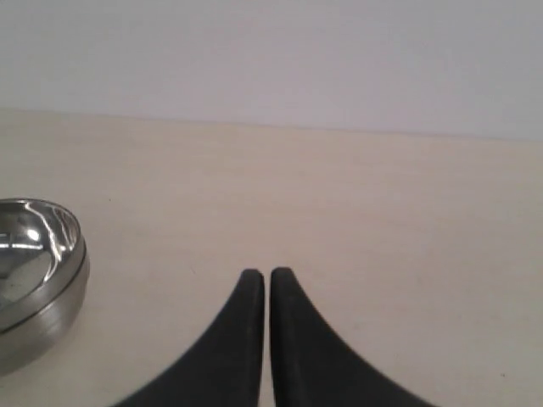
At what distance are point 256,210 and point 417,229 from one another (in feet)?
0.558

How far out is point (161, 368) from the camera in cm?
29.5

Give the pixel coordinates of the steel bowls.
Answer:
(34, 271)

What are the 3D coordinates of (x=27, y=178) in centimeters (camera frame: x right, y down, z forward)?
(-29.4, -1.0, 51.1)

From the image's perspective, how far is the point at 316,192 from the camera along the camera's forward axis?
494 mm

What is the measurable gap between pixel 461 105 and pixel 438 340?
0.422 meters

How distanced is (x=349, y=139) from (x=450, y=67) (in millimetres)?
174

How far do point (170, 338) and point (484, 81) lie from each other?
0.550m

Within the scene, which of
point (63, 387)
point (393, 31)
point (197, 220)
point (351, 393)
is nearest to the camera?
point (351, 393)

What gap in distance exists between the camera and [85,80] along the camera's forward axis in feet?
2.251

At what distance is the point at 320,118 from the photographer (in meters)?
0.667

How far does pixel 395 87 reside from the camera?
629mm

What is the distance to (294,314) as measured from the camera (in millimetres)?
90

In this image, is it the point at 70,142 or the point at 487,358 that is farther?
the point at 70,142

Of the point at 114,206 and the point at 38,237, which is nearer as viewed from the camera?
the point at 38,237

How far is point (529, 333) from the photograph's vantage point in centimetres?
32.7

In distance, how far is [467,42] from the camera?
0.586 meters

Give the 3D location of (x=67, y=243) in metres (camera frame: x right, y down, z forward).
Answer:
(-0.156, 0.044, 0.324)
